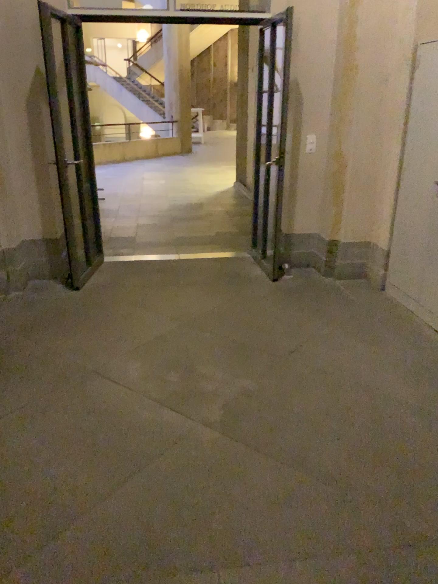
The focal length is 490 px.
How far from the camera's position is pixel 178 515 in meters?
1.88

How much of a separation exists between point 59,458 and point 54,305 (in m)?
1.82

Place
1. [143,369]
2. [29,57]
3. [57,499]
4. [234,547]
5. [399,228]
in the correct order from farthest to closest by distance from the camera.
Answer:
[29,57]
[399,228]
[143,369]
[57,499]
[234,547]

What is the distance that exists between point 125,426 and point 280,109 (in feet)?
10.6

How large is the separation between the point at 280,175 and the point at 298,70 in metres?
0.90

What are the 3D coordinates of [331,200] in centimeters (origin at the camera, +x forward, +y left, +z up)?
(425, -99, 74)

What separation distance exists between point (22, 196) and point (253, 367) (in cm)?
256

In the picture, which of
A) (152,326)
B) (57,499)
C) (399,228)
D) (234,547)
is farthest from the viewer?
(399,228)

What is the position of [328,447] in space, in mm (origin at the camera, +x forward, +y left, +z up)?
(2252, -512, -749)

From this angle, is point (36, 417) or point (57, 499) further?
point (36, 417)

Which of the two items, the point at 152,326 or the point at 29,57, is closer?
the point at 152,326

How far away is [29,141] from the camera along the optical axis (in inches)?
163

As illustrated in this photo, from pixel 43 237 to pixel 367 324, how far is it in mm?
2804

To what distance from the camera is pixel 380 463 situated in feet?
7.06

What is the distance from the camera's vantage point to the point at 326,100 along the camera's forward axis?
13.2ft

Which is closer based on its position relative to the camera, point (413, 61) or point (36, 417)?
point (36, 417)

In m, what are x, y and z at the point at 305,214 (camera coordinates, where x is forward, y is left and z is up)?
(4.47, -0.80, 0.65)

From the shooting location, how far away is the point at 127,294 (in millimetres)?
4008

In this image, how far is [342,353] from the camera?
3076 mm

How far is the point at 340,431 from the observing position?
236 cm

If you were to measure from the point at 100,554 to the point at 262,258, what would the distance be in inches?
137

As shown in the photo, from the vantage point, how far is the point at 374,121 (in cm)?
394

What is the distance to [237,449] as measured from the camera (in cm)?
224
